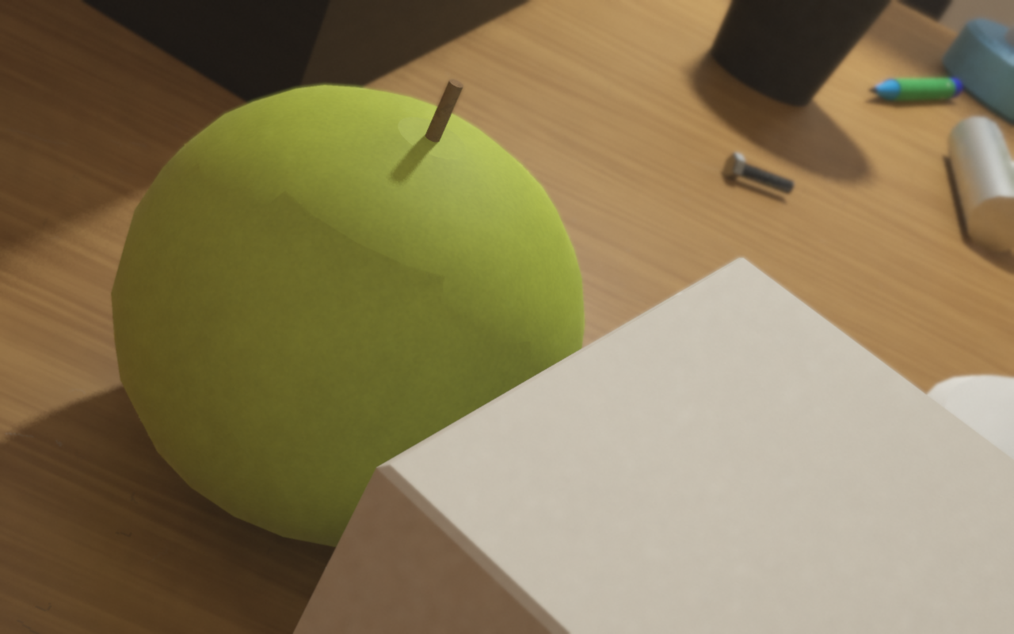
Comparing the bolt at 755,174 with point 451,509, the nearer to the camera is point 451,509.
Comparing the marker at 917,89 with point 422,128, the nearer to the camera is point 422,128.
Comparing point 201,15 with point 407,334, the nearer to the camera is point 407,334.
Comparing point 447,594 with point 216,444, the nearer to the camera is point 447,594.
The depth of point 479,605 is 10 cm.
